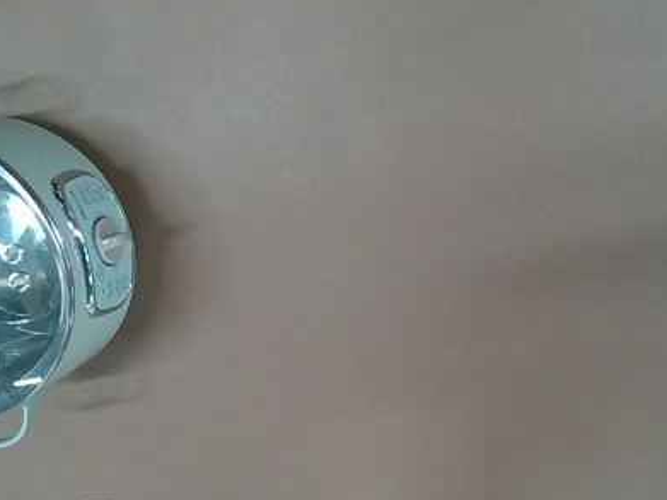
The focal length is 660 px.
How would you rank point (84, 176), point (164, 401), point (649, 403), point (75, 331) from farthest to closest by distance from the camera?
point (164, 401) > point (649, 403) > point (84, 176) > point (75, 331)

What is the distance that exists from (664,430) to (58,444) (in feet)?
2.027

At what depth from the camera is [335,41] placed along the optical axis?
58.4 centimetres

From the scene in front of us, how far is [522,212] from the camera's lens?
1.942ft

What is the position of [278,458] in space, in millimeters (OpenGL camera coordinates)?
(-56, -214, -669)

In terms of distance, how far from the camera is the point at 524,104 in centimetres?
57.5

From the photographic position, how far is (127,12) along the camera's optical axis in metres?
0.601

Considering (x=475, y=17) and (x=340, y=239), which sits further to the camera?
(x=340, y=239)

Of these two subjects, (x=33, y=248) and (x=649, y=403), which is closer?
(x=33, y=248)

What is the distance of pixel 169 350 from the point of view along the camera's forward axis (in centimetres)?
66.0

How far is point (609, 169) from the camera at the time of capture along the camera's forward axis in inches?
22.68

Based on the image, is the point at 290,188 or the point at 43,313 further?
the point at 290,188

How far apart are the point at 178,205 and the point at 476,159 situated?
0.913 feet

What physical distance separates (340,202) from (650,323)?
0.307 meters

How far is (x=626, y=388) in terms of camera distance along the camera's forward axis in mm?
611

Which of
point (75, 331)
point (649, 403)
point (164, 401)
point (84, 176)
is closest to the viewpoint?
point (75, 331)

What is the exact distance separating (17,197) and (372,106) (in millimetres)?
300

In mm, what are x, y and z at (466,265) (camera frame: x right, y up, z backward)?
(123, -15, -608)

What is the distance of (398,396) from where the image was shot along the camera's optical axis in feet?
2.101

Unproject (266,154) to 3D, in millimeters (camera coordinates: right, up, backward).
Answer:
(-60, 86, -610)

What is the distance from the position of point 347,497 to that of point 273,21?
46.5cm

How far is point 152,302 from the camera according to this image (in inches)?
25.69

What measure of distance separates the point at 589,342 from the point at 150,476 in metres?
0.468
